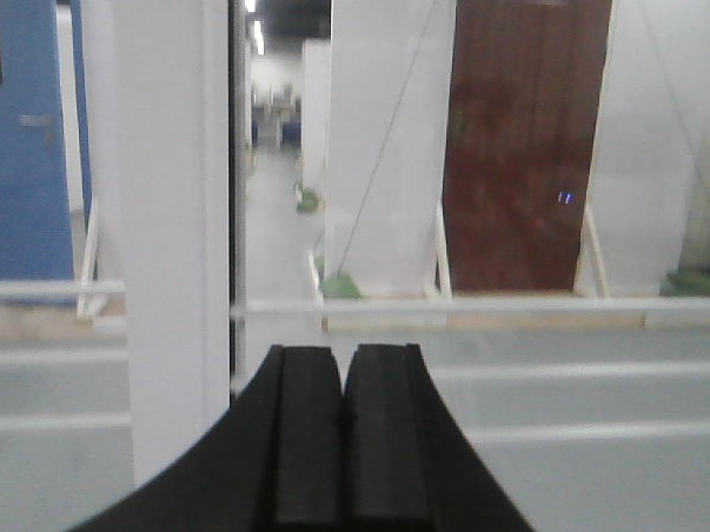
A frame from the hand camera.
Q: I'm wondering how far the spot at <420, 491> is from the spot at <205, 481>. Use centimetres. Number only.
A: 2.7
Q: I'm wondering how far the spot at <458, 447> is from the spot at <433, 492>. Use centimetres. Number only.
A: 1.2
Q: I'm wondering how far the spot at <150, 416> is from the spot at <211, 312>. Use centimetres. Number only.
A: 10.2
Q: From where this photo was taken, how far away is the spot at <420, 491>? Use centimetres. Number only.
A: 7.7
Q: For this image, determine the depth of the spot at <433, 492>. Use centimetres. Number only.
A: 7.6
Q: Which is the more distant of the spot at <458, 447> and the spot at <150, 416>?
A: spot at <150, 416>
